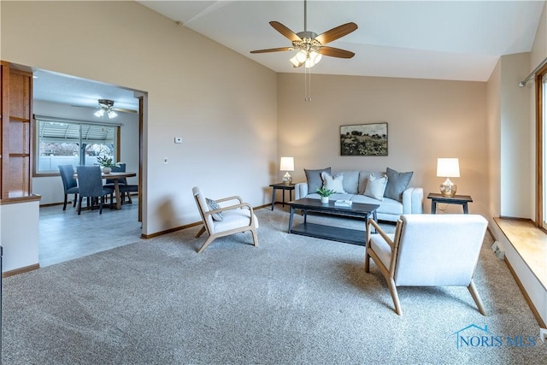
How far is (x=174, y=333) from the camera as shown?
6.38 feet

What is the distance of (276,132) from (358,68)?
252cm

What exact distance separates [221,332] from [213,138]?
151 inches

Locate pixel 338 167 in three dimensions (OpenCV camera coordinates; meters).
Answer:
(1.47, -0.35, 6.20)

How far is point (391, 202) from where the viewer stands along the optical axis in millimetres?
4902

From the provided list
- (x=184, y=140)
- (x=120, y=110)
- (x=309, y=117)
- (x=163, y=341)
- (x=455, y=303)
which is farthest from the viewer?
(x=120, y=110)

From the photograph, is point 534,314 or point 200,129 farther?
point 200,129

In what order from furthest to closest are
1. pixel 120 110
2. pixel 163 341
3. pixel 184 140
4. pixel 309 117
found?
pixel 120 110
pixel 309 117
pixel 184 140
pixel 163 341

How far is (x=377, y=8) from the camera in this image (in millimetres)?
3234

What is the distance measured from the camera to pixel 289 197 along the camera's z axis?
686 centimetres

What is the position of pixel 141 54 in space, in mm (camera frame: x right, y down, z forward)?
(-1892, -1836, 3957)

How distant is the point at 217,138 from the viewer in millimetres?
5305

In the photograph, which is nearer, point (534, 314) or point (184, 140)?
point (534, 314)

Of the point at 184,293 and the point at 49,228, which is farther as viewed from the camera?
the point at 49,228

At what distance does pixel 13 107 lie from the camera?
3041mm

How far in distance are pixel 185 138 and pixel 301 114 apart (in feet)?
10.1

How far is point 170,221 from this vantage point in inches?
177

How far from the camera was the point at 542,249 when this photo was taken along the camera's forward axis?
2598 millimetres

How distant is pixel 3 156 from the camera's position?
2879 mm

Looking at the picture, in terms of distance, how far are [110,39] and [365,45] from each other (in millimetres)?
3515

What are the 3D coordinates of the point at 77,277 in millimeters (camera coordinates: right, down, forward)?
(-2008, 971, 2828)

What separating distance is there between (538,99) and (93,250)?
5813mm

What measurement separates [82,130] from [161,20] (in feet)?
17.0
